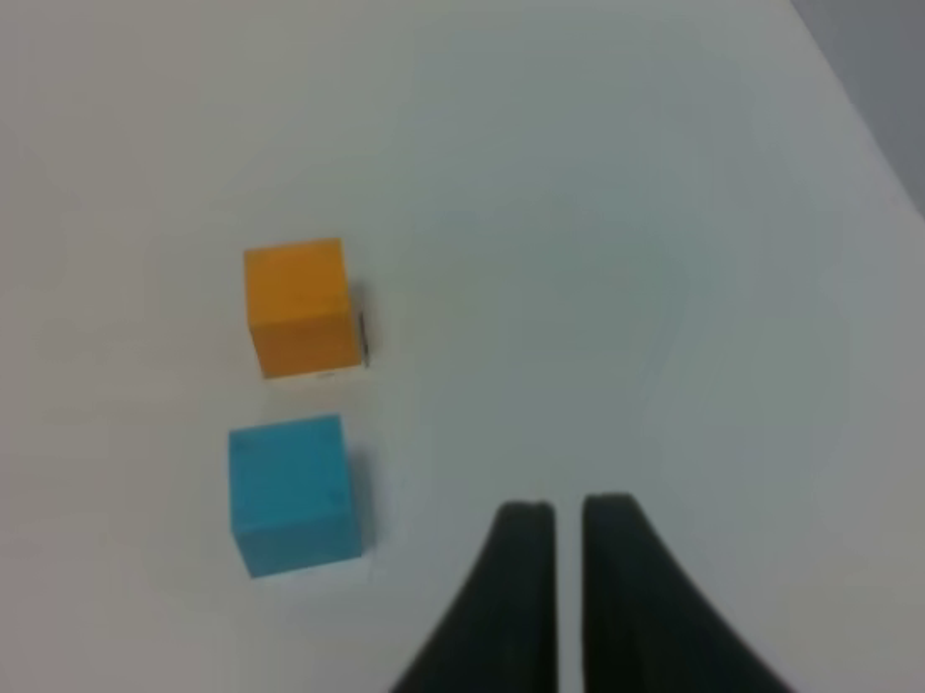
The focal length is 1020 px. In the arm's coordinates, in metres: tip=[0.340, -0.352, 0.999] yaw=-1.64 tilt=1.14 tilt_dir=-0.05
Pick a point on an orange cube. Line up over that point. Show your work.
Orange cube: pixel (298, 307)
Going straight down, the gripper lands: below the image
Gap right in the image ≈ -0.092 m
Gap up in the image ≈ 0.216 m
Image right, in the arm's axes = (cos(yaw), sin(yaw)) = (cos(-1.64), sin(-1.64)) = (-0.069, -0.998)
Image up, in the arm's axes = (-sin(yaw), cos(yaw)) = (0.998, -0.069)
Move = gap right × image right + gap up × image up = -0.092 × (-0.069, -0.998) + 0.216 × (0.998, -0.069) = (0.222, 0.077) m
New position = tip + move = (0.340, -0.352) + (0.222, 0.077) = (0.562, -0.275) m
Distance to move = √(0.222² + 0.077²) = 0.235 m
Lined up already (within 0.02 m)? 0.235 ≥ 0.02, so no
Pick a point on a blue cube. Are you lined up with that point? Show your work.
Blue cube: pixel (291, 492)
Going straight down, the gripper lands: below the image
Gap right in the image ≈ -0.084 m
Gap up in the image ≈ 0.133 m
Image right, in the arm's axes = (cos(yaw), sin(yaw)) = (cos(-1.64), sin(-1.64)) = (-0.069, -0.998)
Image up, in the arm's axes = (-sin(yaw), cos(yaw)) = (0.998, -0.069)
Move = gap right × image right + gap up × image up = -0.084 × (-0.069, -0.998) + 0.133 × (0.998, -0.069) = (0.139, 0.075) m
New position = tip + move = (0.340, -0.352) + (0.139, 0.075) = (0.479, -0.277) m
Distance to move = √(0.139² + 0.075²) = 0.158 m
Lined up (within 0.02 m)? 0.158 ≥ 0.02, so no
